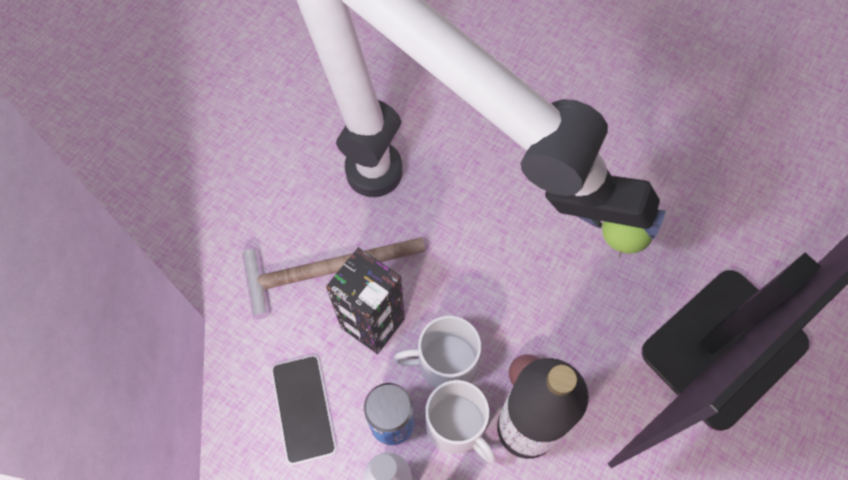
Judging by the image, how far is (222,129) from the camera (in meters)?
1.291

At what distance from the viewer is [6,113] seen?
604 millimetres

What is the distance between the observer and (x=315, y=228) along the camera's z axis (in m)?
1.213

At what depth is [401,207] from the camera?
4.030 feet

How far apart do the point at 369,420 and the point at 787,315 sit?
1.706 ft

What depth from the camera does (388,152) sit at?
1185mm

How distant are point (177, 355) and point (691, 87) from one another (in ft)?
3.204

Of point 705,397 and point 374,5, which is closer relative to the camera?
point 705,397

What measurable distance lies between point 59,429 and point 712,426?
85.9 cm

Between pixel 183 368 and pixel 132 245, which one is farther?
pixel 183 368

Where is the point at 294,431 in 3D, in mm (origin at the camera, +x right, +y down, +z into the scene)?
(-188, 279, 1072)

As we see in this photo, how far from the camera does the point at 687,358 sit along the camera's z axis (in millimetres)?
1112

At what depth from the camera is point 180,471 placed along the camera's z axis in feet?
3.186

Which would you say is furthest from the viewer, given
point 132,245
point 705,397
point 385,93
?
point 385,93

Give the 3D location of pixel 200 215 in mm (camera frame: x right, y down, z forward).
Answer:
(-371, -41, 1224)

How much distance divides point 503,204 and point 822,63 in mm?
659

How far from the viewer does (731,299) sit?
115.0 cm

